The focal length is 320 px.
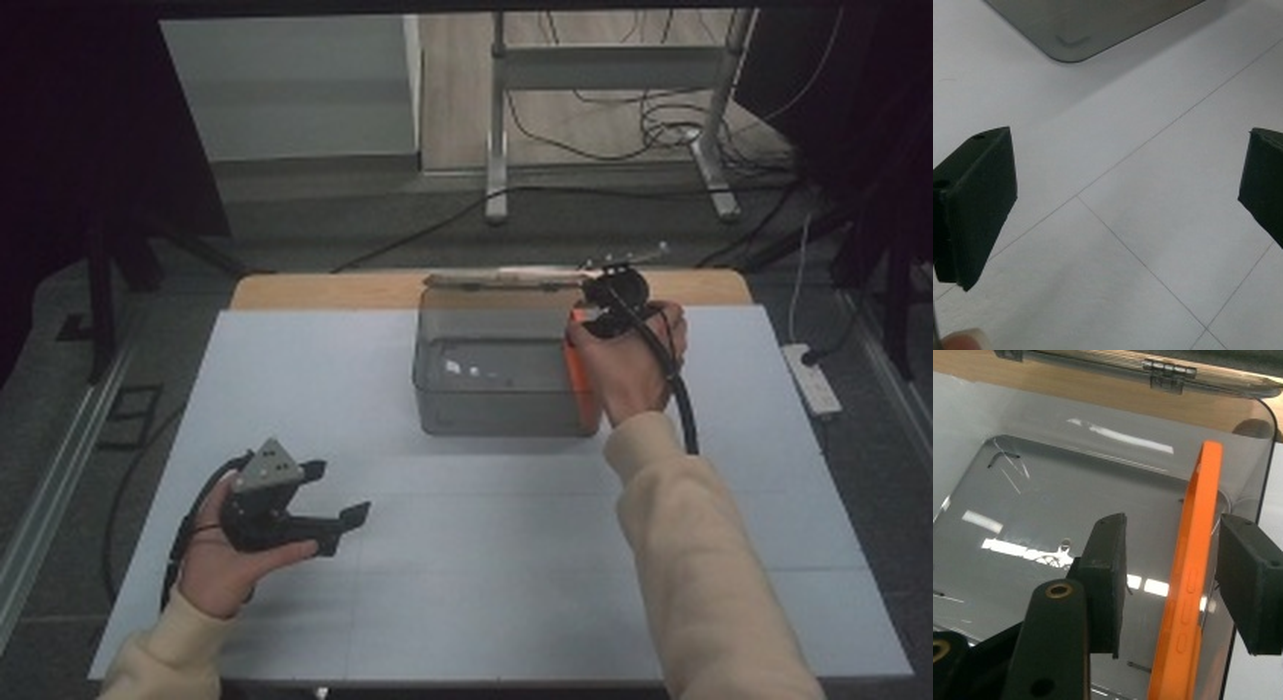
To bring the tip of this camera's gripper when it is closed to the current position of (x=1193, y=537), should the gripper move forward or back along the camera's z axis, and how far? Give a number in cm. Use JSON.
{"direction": "forward", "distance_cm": 4.5}

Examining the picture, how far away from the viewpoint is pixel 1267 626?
0.072 metres

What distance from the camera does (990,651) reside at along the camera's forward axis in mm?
66

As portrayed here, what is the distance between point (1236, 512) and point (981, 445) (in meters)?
0.228

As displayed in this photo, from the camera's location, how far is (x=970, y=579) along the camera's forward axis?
24.7 cm

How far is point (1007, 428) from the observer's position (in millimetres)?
301

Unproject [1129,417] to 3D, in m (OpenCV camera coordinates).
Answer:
(0.020, -0.098, 0.289)

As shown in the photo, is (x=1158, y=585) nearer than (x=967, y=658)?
No

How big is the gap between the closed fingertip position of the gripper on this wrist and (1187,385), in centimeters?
10.9

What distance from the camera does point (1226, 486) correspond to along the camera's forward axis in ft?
0.808

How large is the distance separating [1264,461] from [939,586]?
237 millimetres

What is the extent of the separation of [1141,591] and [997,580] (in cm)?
10.6

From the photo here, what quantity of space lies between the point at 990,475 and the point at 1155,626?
18.5 cm

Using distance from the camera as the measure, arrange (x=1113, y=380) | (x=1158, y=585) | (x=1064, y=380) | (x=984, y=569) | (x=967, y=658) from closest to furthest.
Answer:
(x=967, y=658) < (x=1113, y=380) < (x=1158, y=585) < (x=984, y=569) < (x=1064, y=380)

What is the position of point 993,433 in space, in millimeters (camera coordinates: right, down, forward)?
(-103, -83, 301)

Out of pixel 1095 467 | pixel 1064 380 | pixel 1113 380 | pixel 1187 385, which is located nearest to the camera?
pixel 1187 385

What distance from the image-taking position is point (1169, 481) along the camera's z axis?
25.7cm

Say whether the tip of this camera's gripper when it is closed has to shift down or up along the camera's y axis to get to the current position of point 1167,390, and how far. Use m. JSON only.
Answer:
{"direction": "up", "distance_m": 0.085}

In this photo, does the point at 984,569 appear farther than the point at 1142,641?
Yes

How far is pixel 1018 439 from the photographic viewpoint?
11.58 inches

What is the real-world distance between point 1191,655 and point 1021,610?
0.450ft

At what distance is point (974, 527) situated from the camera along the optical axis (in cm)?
26.4

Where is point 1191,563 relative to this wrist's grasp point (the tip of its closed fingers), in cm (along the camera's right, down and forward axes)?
(1.9, 1.2, 4.0)

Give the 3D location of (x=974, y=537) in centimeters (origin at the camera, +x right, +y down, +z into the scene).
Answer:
(-10.3, 1.0, 26.1)

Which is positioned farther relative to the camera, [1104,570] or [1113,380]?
[1113,380]

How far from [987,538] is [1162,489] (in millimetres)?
143

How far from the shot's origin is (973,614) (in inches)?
9.31
